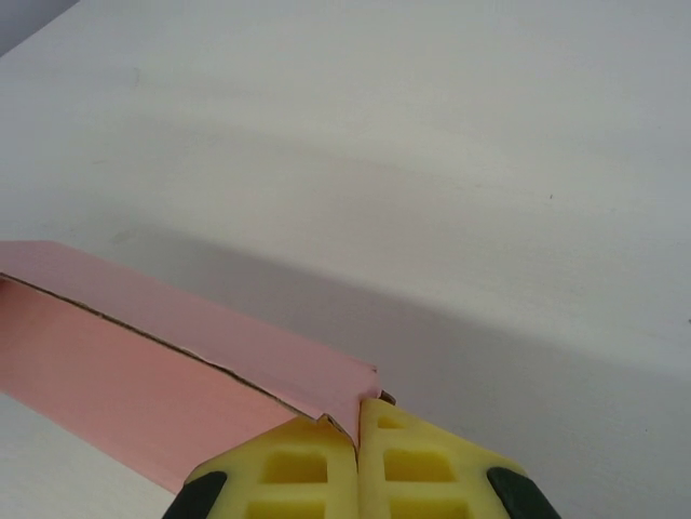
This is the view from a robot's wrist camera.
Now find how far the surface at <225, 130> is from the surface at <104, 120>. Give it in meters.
They're about 0.133 m apart.

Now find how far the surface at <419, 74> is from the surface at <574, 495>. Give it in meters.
They're about 0.303 m apart.

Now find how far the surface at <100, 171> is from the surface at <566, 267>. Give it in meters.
They're about 0.348 m apart.

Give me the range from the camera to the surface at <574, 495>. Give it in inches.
Roughly 6.5 in.

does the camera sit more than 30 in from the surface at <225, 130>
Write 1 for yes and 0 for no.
0

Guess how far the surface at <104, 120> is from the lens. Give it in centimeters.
It's 38.6 cm away.

